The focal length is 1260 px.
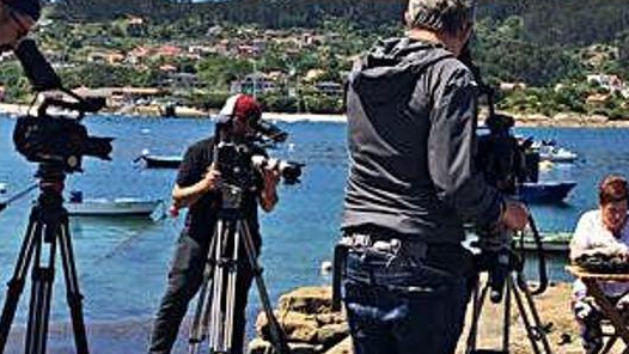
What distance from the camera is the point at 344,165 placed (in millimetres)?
69283

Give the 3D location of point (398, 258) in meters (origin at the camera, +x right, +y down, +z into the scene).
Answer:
(0.25, 0.24, 3.76)

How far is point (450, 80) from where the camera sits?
3631 millimetres

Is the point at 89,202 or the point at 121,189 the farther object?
the point at 121,189

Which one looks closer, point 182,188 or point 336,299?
point 336,299

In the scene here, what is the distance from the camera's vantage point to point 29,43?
4.48 m

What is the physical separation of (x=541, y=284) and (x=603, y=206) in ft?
8.35

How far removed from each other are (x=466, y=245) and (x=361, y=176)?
40 cm

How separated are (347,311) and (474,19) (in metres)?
0.99

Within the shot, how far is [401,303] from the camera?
12.3 feet

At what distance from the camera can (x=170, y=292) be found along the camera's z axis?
670cm

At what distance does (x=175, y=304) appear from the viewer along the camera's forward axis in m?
6.69

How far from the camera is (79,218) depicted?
3345cm

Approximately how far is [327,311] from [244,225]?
13.0 feet

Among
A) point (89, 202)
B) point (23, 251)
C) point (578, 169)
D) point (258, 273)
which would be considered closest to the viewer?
point (23, 251)

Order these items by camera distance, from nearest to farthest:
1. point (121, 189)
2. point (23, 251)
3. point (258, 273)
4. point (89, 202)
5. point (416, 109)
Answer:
1. point (416, 109)
2. point (23, 251)
3. point (258, 273)
4. point (89, 202)
5. point (121, 189)

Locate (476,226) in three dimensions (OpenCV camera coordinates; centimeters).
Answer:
(51, 16, 399)

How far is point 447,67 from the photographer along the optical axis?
367cm

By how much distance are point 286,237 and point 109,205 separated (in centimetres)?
510

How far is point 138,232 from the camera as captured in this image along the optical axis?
31427mm

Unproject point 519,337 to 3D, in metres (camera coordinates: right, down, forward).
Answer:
(1.42, 1.11, 8.66)

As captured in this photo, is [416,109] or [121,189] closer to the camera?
[416,109]

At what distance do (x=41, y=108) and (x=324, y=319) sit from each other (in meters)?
5.66
